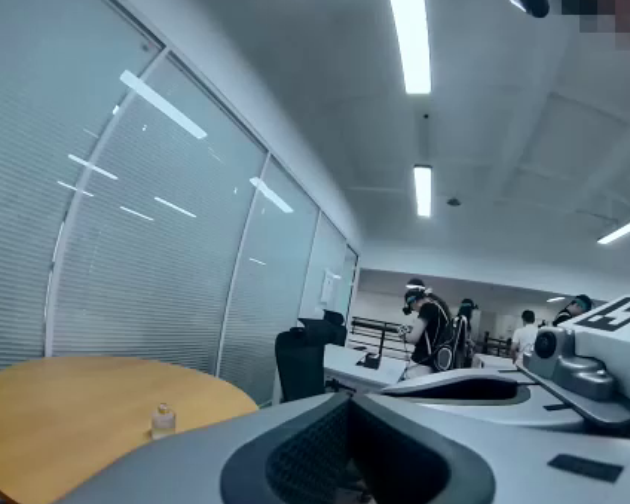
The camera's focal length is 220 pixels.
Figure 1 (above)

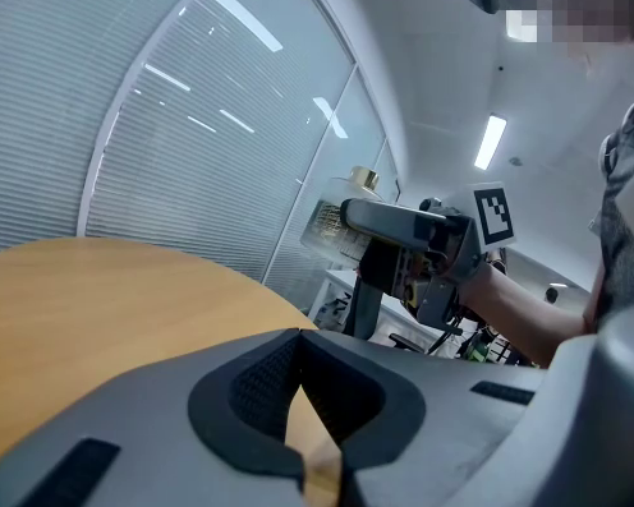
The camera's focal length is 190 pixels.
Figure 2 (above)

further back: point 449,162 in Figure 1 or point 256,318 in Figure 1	point 449,162 in Figure 1
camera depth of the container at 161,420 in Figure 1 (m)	0.45
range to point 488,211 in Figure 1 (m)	3.62
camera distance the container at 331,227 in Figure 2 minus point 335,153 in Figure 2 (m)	-1.24
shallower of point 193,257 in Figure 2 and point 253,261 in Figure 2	point 193,257 in Figure 2
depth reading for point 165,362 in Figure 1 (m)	1.17
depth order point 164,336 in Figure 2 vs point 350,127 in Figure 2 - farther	point 350,127 in Figure 2
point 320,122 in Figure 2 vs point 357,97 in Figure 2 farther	point 357,97 in Figure 2
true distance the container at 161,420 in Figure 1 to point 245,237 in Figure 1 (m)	1.44
